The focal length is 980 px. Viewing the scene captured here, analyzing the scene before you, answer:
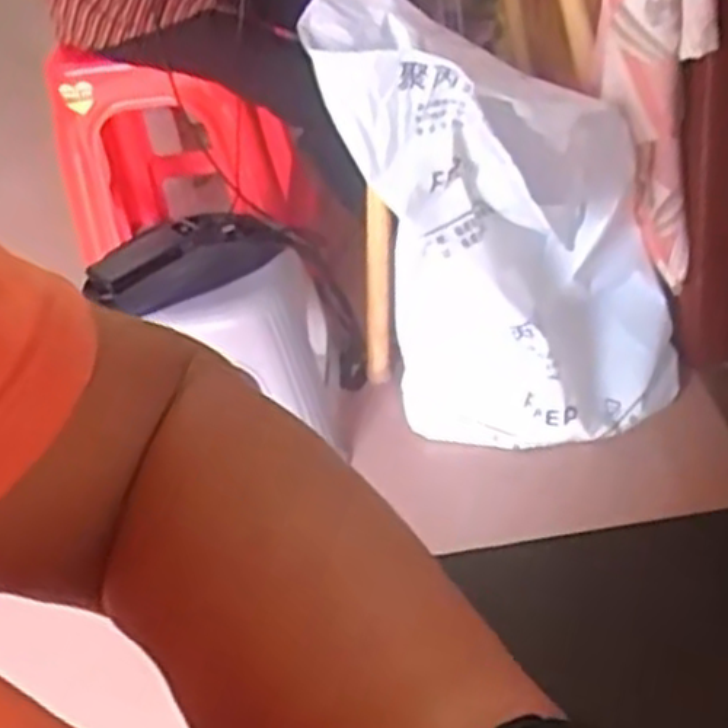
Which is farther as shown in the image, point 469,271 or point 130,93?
point 130,93

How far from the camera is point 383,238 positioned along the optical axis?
1342mm

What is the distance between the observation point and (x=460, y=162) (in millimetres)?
1287

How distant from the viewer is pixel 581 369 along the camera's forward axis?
1.461m

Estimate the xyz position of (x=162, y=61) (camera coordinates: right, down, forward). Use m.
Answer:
(-0.296, -0.448, 1.474)

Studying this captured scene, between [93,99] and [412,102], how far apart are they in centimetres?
63.5

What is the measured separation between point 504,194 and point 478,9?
52.46 inches

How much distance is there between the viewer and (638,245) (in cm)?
147.9

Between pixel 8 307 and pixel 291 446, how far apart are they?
0.088 m

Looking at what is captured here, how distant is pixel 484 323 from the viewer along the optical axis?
132.7 centimetres

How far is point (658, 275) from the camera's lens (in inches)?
58.31

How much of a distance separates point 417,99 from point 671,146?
14.12 inches

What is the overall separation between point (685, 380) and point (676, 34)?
593mm

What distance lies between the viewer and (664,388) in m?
1.471

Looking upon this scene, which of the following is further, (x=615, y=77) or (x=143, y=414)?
(x=615, y=77)

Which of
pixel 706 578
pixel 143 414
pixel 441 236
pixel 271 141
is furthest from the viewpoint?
pixel 271 141

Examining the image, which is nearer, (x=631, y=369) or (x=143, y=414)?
(x=143, y=414)

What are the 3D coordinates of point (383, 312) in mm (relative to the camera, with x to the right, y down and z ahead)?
(32, -81, 1518)

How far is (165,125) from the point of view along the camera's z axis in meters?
1.952

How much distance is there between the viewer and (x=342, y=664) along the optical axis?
0.247 metres

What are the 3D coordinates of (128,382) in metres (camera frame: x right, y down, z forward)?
(-0.071, 0.005, 0.308)

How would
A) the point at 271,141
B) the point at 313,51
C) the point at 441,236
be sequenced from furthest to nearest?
1. the point at 271,141
2. the point at 441,236
3. the point at 313,51

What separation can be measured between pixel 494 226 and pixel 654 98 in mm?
291
